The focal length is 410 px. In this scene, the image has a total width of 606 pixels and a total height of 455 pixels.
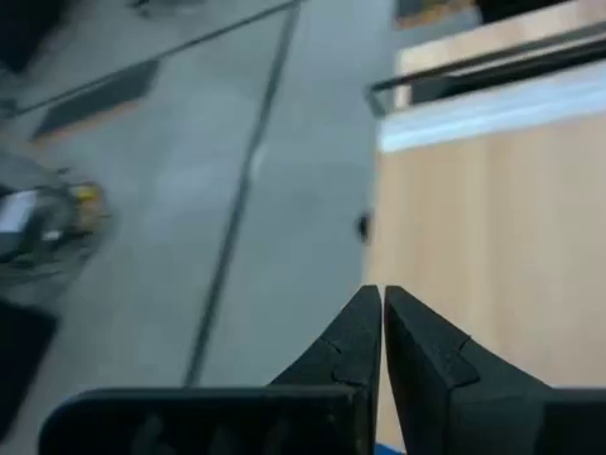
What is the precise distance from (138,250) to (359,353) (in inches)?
87.32

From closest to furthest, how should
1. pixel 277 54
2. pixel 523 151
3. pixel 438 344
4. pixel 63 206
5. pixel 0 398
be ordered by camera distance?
1. pixel 438 344
2. pixel 523 151
3. pixel 0 398
4. pixel 277 54
5. pixel 63 206

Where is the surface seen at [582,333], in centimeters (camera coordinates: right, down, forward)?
(15.7, 5.9, 21.3)

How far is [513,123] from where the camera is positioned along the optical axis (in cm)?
30.1

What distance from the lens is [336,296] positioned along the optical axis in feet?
4.68

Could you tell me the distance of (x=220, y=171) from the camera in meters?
2.11

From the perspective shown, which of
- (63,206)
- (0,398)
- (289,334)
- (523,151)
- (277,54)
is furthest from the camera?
(63,206)

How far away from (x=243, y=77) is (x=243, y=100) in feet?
0.66

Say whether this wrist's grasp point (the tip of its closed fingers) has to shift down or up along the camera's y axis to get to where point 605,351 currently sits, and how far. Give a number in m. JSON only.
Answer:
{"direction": "down", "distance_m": 0.047}

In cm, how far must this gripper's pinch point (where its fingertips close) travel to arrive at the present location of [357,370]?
4.9

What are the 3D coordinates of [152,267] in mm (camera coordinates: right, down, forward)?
(-706, 189, 2007)

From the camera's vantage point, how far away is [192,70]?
2.79m

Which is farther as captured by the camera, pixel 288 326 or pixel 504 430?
pixel 288 326

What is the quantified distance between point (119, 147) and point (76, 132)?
68.4 cm

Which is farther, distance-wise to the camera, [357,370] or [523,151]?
[523,151]

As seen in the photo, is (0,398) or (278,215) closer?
(278,215)

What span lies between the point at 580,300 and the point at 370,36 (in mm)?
2106

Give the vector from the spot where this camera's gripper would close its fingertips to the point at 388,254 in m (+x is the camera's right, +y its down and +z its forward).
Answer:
(0.043, 0.000, 0.193)

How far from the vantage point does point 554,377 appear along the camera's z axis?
0.21m

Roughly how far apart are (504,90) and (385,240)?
0.16 meters

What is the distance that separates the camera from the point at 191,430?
0.04 m

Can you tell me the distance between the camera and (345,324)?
0.258 ft

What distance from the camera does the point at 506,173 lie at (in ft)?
0.93

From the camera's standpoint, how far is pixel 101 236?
92.27 inches

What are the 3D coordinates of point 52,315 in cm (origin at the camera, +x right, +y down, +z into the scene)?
(-127.4, 45.0, 221.2)

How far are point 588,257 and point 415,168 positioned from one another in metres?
0.14

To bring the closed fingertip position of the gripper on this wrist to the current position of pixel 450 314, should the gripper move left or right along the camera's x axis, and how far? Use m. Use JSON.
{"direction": "right", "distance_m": 0.074}
